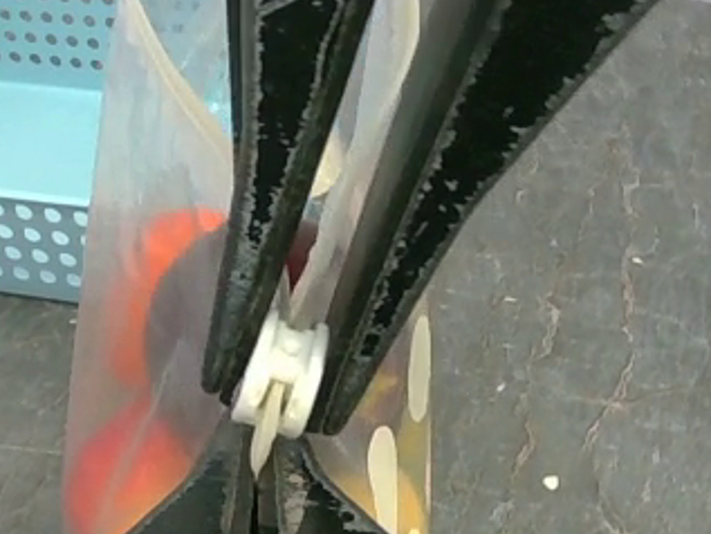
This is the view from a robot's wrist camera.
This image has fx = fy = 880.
Along the viewing direction, how far away is the surface at (x=454, y=261)? Answer: 49.2cm.
which one closer to camera, the surface at (x=303, y=351) or the surface at (x=519, y=108)? Answer: The surface at (x=519, y=108).
How far away does the surface at (x=252, y=77) sit from the point where this was shot? Answer: 9.2cm.
For the surface at (x=568, y=505) and the surface at (x=290, y=196), how much farther from the camera is the first? Answer: 28.8cm.
